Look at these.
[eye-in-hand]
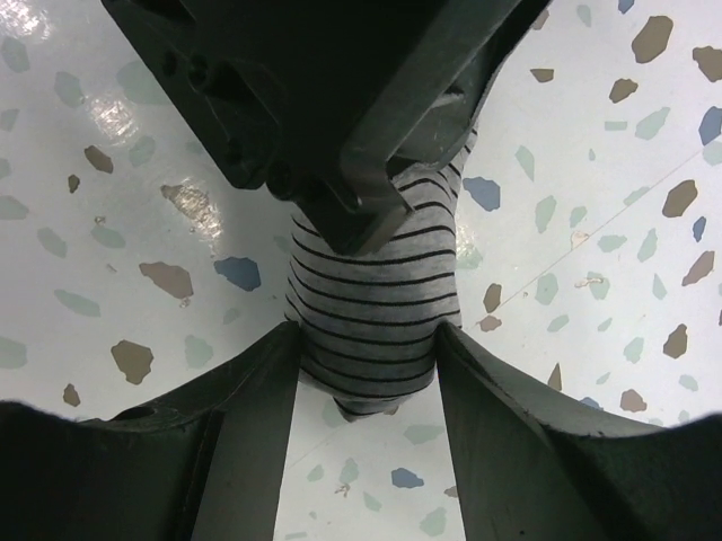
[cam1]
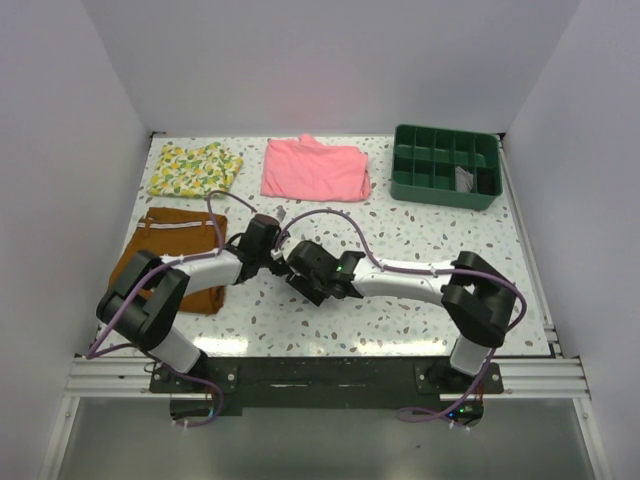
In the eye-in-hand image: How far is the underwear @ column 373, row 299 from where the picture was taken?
13.1 centimeters
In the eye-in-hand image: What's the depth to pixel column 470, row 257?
19.0 centimeters
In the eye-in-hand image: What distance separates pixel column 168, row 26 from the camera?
6.8 centimeters
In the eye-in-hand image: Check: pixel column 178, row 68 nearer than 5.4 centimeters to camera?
no
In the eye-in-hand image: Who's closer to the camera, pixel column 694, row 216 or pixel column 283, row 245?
pixel column 283, row 245
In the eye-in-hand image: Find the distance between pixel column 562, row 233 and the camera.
19.5 centimeters
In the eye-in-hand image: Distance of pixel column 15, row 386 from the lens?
17.1 centimeters
